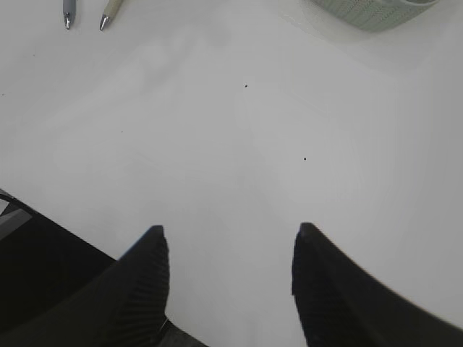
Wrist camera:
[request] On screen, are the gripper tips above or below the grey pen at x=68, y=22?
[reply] In the image, the gripper tips are below the grey pen at x=68, y=22.
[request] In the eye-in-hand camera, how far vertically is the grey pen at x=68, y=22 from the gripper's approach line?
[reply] Moving 5 cm up aligns it.
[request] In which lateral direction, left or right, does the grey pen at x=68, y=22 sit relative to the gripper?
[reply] That's left.
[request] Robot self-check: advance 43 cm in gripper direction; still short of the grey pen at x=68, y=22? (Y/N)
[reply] N
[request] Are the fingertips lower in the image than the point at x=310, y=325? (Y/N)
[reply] N.
